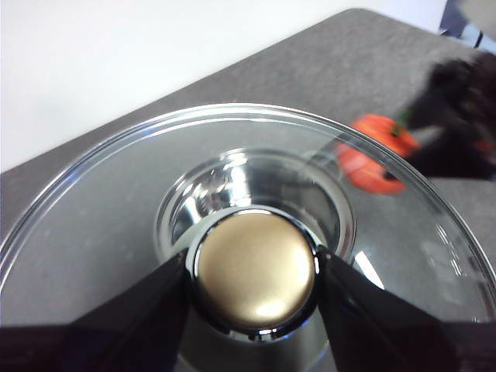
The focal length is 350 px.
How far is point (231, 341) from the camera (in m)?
0.115
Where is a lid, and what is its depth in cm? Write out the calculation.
Pixel: (85, 252)
Edge pixels: (24, 215), (457, 215)
Size in pixels = 457 - 24 = 433 px
True size ≈ 20.7 cm
Distance from the camera = focal length · true size / size in pixels = 350 · 20.7 / 433 = 16.7 cm
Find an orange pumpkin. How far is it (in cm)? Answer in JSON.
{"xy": [364, 172], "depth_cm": 19.7}
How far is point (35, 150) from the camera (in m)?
0.714
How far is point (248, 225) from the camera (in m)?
0.114
